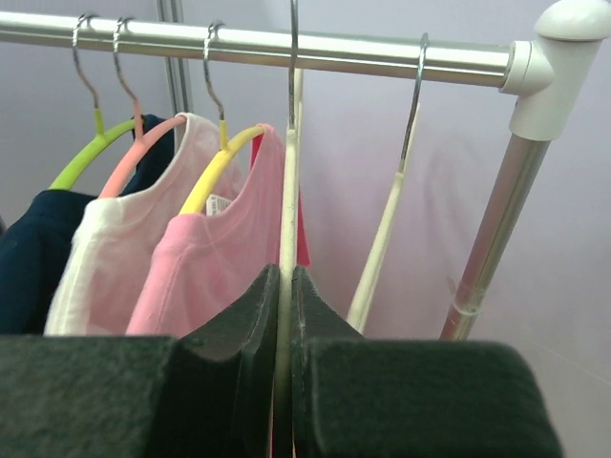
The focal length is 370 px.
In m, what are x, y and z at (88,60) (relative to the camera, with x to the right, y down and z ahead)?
(-0.344, -0.266, 0.589)

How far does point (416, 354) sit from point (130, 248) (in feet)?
0.786

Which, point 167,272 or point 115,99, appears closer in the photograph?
point 167,272

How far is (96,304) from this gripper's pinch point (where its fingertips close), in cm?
12.3

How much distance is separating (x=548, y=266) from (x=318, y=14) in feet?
1.304

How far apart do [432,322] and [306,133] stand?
325 millimetres

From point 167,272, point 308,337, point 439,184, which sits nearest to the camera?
point 308,337

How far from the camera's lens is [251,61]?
0.219 meters

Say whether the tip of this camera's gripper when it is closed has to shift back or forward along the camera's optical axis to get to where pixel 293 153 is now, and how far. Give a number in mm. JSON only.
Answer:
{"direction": "forward", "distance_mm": 42}

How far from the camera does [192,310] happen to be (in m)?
0.214

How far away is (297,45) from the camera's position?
207 mm

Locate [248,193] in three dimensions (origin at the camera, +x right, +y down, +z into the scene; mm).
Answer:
(-44, -27, 305)

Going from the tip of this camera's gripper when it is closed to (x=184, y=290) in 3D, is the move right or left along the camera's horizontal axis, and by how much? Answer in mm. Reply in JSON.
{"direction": "left", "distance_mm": 58}

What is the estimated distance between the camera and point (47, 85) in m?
0.563

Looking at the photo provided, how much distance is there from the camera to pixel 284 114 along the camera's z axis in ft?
1.841

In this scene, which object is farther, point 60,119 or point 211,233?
point 60,119

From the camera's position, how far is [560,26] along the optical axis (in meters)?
0.165

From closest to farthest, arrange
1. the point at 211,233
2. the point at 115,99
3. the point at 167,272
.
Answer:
the point at 167,272
the point at 211,233
the point at 115,99

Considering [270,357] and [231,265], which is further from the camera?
[231,265]

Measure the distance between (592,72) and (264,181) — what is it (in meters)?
0.293

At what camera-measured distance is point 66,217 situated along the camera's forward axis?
217 mm

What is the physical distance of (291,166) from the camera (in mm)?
185

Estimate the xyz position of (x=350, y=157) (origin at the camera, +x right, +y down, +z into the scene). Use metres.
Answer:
(0.066, -0.094, 0.511)

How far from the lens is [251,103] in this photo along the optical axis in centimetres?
60.5

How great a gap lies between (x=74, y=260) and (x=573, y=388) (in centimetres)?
50.7

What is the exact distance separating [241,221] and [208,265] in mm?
63

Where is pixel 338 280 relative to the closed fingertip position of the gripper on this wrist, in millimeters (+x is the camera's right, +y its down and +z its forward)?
(66, 71, 478)
